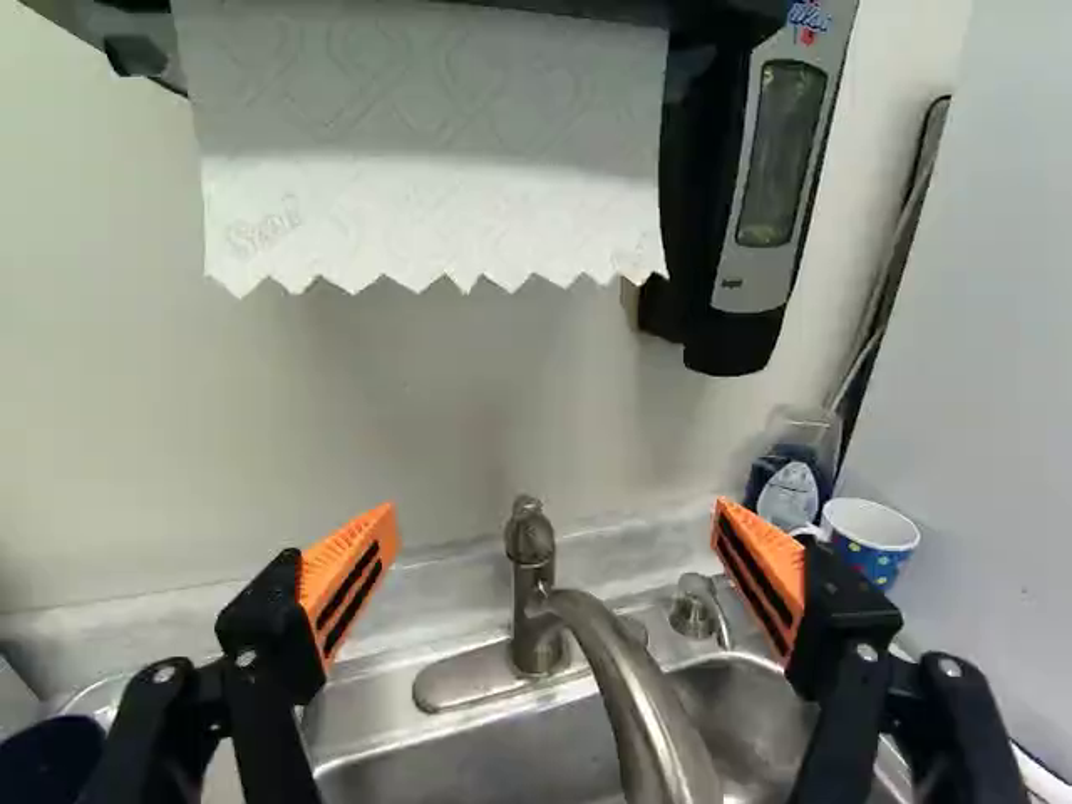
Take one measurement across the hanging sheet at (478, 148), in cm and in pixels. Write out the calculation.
Actual span ≈ 19.8 cm
Endpoints: (201, 148), (657, 148)
Apparent span = 657 - 201 = 456 px
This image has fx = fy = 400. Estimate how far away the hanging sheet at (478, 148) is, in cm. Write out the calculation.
Distance = focal length × actual span / apparent span = 400 × 19.8 / 456 = 17.4 cm
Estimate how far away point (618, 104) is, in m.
0.190
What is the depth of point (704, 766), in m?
0.202
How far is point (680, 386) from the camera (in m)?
0.483
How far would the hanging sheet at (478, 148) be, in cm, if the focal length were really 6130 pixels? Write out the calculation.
Distance = focal length × actual span / apparent span = 6130 × 19.8 / 456 = 266.2 cm
